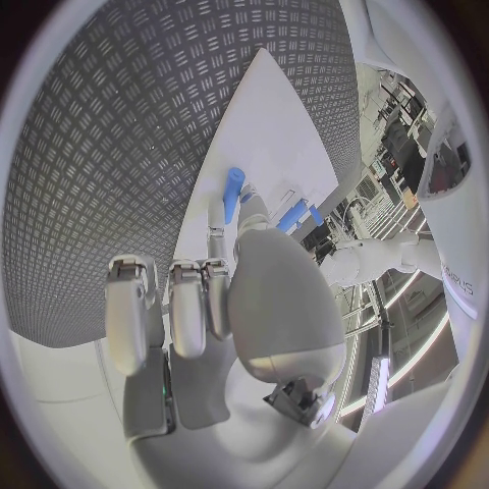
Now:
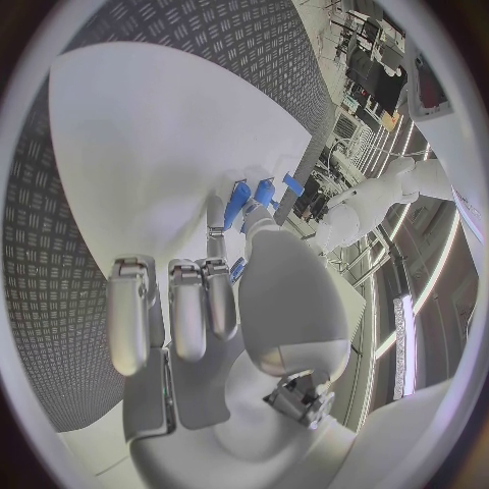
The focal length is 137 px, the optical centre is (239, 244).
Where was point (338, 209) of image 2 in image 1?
[344, 251]
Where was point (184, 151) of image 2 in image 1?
[276, 152]
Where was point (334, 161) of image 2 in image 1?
[350, 215]
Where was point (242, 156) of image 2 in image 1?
[296, 174]
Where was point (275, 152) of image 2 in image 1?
[312, 183]
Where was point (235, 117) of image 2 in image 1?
[304, 149]
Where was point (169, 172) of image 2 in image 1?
[264, 158]
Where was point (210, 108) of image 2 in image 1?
[297, 137]
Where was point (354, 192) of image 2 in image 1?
[360, 243]
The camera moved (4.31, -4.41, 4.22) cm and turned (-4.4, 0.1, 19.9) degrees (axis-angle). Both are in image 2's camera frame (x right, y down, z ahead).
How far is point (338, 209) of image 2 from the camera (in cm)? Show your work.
In image 1: (344, 251)
Lens distortion: too large to triangulate
Depth by eye ≈ 28.9 cm
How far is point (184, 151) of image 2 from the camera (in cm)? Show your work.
In image 1: (276, 152)
Lens distortion: too large to triangulate
Depth by eye ≈ 7.6 cm
